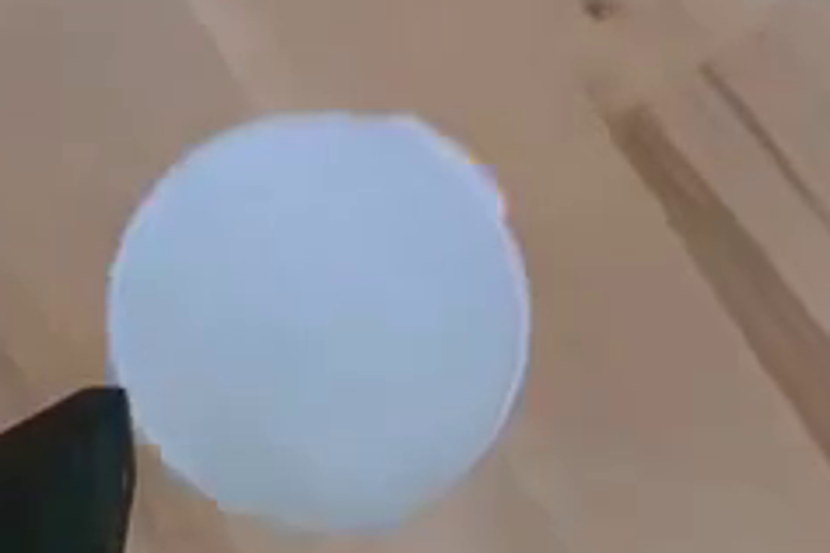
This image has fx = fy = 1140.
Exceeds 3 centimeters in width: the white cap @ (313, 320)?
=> yes
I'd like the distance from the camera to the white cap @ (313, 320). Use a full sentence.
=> Relative to the camera, the white cap @ (313, 320) sits at a depth of 11.9 centimeters.
